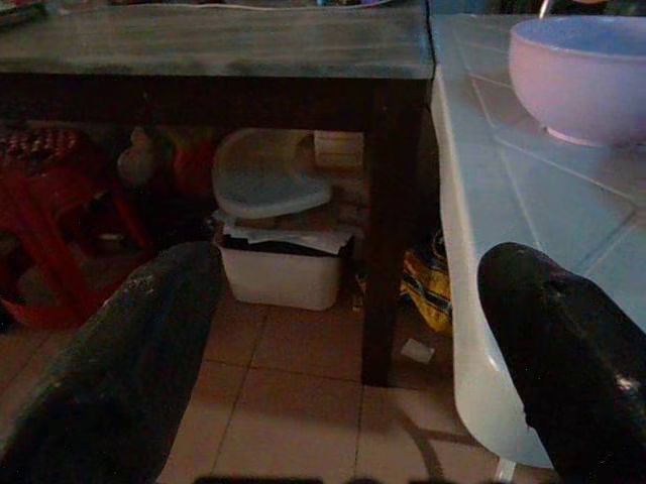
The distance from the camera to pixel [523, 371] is 3.2 in.
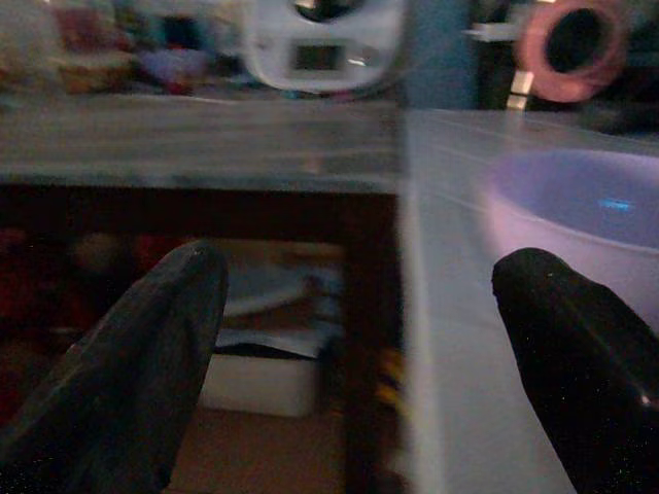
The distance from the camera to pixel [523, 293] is 3.4 in.
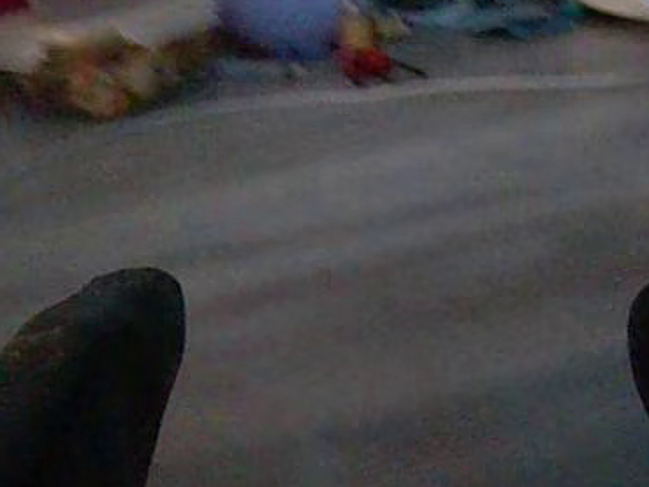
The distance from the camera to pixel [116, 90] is 18.1 in.
